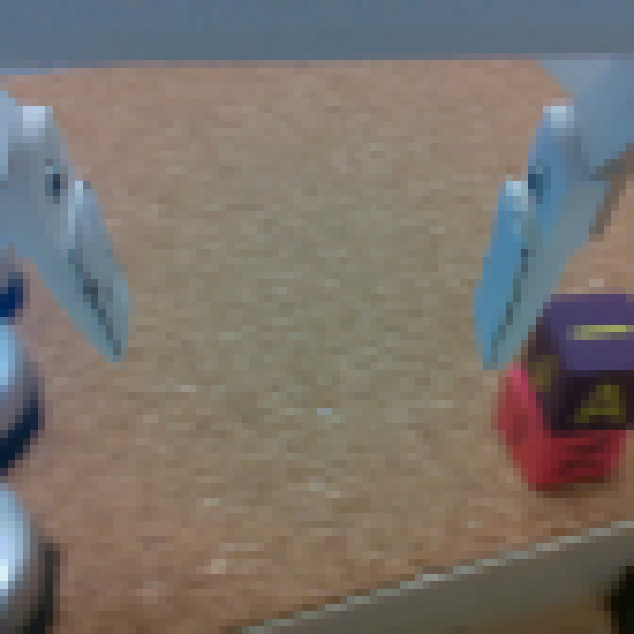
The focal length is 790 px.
Prompt: How much distance lies between point column 298, row 388 and point column 403, row 350, point to point? [inches]
Response: 2.0 inches

Prompt: Can you tell if point column 471, row 343 is closer to the camera than point column 305, row 162? (yes/no)
Response: Yes

Prompt: Find the depth of point column 456, row 124. [inches]
Response: 19.3 inches

Prompt: Is point column 298, row 388 more remote from the camera than point column 615, row 358? (yes/no)
Response: Yes

Prompt: Which object lies further away from the lens, point column 403, row 350 or point column 132, row 139?
Response: Point column 132, row 139

Prompt: Estimate, in the real 3D scene, the distance from point column 615, row 358 to point column 471, row 343. [inches]
Response: 4.0 inches

